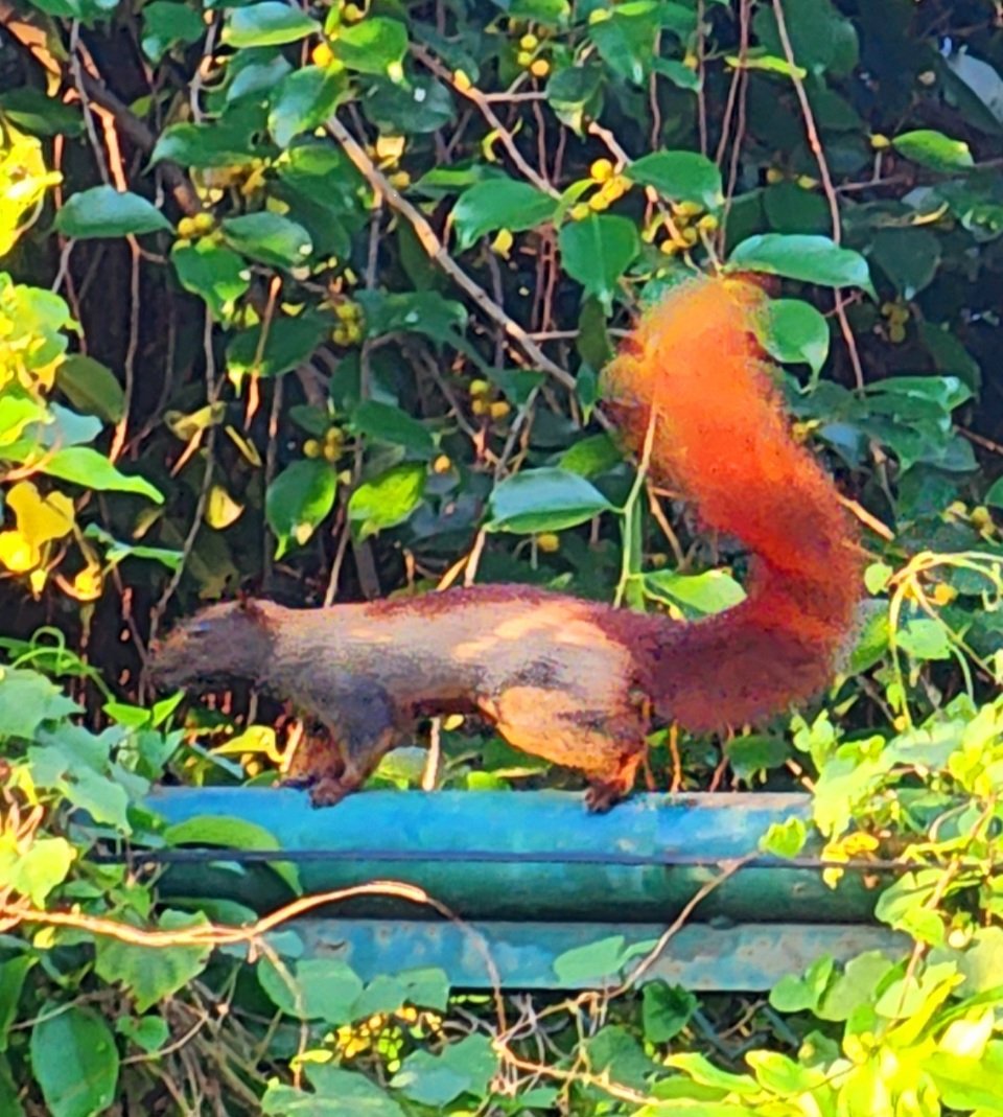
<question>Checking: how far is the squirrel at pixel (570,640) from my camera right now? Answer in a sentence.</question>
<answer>The squirrel at pixel (570,640) has a depth from the camera of 99 centimeters.</answer>
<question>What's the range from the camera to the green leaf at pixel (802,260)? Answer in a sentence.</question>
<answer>Measured from the camera, the green leaf at pixel (802,260) is 112 centimeters away.</answer>
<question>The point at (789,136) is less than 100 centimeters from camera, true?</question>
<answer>no</answer>
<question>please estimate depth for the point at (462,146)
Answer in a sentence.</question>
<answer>From the viewpoint of this photo, the point at (462,146) is 134 centimeters away.</answer>
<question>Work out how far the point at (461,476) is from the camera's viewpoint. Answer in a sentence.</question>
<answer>The point at (461,476) has a depth from the camera of 128 centimeters.</answer>
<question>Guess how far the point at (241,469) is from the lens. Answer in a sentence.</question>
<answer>The camera sees the point at (241,469) at a depth of 135 centimeters.</answer>
